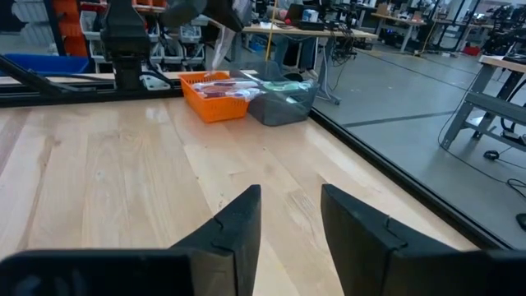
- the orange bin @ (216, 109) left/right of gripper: left
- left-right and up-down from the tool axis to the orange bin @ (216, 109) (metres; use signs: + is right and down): -0.10, 0.05
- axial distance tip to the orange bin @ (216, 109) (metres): 0.42
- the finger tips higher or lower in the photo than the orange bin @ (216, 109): lower
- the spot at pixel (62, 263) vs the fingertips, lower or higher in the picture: lower
